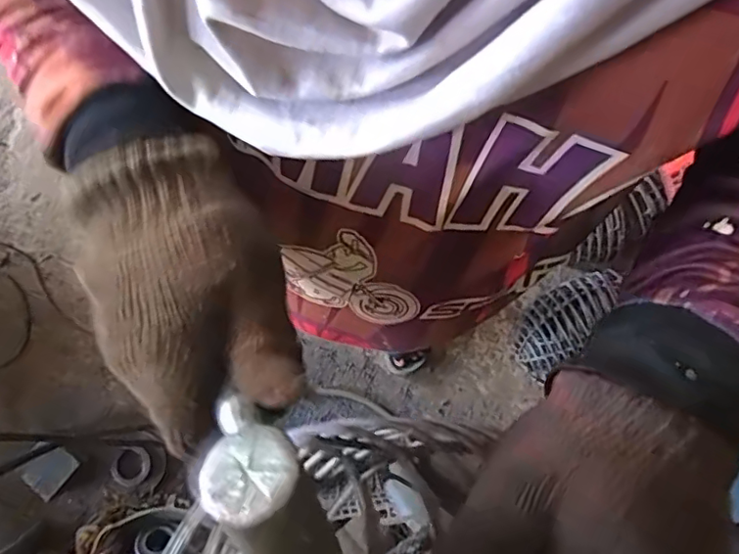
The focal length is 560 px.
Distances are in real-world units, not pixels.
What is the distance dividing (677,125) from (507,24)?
0.083 metres

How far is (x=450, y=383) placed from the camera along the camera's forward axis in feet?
4.371

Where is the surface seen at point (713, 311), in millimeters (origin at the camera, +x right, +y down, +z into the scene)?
(134, 13, 241)

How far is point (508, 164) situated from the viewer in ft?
0.836

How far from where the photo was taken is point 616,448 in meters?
0.211

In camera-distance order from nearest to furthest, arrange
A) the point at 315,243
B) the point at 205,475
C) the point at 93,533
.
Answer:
the point at 205,475
the point at 315,243
the point at 93,533

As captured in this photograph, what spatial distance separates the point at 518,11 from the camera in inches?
6.50

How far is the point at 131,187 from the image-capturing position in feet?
0.744

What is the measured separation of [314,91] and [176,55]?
6.7 cm

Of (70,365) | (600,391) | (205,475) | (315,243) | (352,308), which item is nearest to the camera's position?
(205,475)

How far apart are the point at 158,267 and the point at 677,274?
0.234 metres

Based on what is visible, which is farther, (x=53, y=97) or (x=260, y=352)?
(x=53, y=97)

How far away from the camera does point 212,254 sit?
0.213 metres

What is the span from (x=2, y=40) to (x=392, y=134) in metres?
0.218

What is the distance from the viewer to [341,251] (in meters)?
0.308

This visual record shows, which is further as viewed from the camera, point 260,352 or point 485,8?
point 260,352

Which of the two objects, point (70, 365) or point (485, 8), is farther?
point (70, 365)

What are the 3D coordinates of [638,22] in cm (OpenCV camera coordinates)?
(7.5, -7.2, 16.5)

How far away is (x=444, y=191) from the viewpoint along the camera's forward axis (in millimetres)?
273

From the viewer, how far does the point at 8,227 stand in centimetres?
125.2

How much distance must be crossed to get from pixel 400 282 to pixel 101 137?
17.3cm

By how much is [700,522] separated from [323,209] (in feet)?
0.646

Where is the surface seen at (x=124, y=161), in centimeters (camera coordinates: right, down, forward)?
(-10.5, -4.9, 22.6)
